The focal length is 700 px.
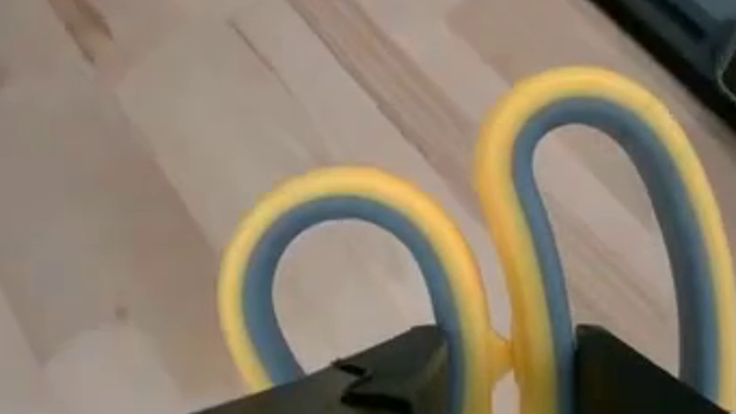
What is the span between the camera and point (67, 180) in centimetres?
33.4

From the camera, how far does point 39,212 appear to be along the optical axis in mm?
333

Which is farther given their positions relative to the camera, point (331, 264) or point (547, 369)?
point (331, 264)

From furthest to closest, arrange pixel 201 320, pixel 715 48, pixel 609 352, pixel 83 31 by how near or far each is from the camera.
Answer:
1. pixel 83 31
2. pixel 201 320
3. pixel 715 48
4. pixel 609 352

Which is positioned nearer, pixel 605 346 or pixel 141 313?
pixel 605 346

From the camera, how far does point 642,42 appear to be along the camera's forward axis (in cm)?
27.7

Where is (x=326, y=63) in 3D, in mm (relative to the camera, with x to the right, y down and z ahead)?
(-18, -63, 315)

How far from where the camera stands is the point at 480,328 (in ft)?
0.310

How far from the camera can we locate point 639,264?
0.252 meters

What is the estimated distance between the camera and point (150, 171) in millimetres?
323

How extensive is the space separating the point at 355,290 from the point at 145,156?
0.120m

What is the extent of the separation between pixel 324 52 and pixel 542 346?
24.2cm

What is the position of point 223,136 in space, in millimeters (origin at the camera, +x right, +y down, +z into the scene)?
(-64, -31, 318)

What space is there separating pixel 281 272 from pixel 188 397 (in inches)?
2.47

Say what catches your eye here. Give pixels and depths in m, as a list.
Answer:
- scissors [475, 313]: 0.095 m

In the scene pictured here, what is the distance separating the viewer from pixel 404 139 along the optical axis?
294 millimetres

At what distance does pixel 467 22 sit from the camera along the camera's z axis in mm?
302

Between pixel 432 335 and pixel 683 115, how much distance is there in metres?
0.208
